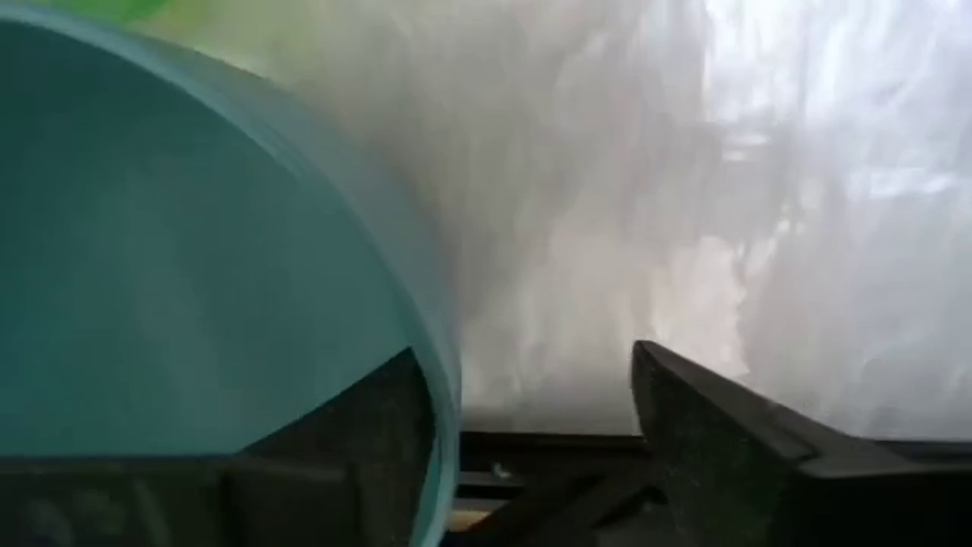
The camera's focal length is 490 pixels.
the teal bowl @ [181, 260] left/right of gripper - left
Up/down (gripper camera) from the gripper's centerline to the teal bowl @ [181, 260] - up
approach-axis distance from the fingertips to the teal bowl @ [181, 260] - 4.0 cm
